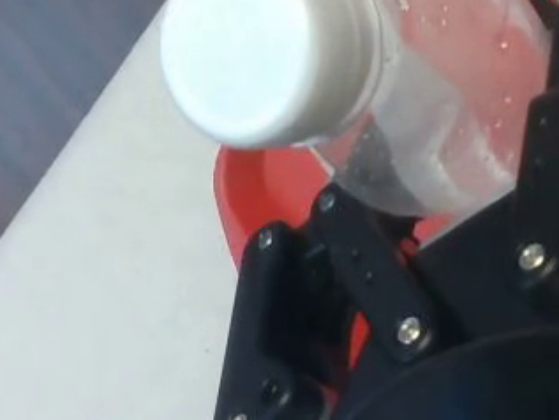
- How far does the camera sit from the point at (223, 228), in centimetres?
- 44.8 cm.
- Report the depth value at the point at (78, 309). In centimetres, please.
- 52.5 cm.
- How far is the point at (18, 221) from where the picture was taken, in centimetres?
- 54.3 cm.
